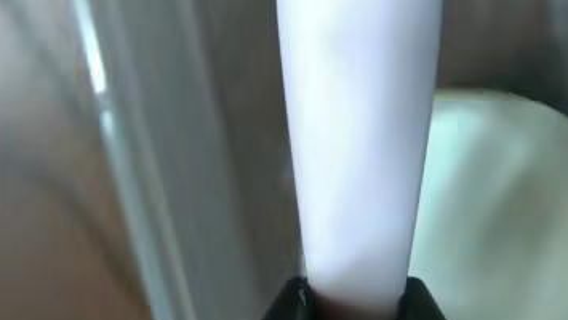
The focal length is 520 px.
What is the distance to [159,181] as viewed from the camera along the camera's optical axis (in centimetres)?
24.2

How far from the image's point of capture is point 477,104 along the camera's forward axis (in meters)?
0.175

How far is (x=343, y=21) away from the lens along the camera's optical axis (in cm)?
6.9

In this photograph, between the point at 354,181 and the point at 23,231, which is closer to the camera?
the point at 354,181

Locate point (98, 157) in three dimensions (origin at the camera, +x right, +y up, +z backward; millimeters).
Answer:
(-80, 1, -239)

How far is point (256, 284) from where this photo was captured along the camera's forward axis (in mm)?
254

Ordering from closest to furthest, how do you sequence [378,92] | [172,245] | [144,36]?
1. [378,92]
2. [144,36]
3. [172,245]

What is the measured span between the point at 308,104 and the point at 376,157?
0.013 m

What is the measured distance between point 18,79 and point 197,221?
97mm

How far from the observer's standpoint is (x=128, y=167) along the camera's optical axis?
24.1 centimetres

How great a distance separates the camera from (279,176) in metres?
0.242

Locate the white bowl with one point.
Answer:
(538, 237)

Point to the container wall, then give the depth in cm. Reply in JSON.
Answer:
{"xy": [140, 213], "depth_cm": 24.6}

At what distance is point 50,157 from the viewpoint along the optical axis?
23.9 centimetres

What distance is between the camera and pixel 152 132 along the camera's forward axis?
9.34 inches

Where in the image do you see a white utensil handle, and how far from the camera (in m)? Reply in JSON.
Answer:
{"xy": [359, 69], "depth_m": 0.072}

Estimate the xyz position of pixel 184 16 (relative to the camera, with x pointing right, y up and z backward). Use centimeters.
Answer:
(-4.2, 6.1, -22.6)

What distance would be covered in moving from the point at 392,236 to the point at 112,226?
0.189 metres

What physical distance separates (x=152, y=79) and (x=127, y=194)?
2.09 inches

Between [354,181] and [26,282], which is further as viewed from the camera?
[26,282]
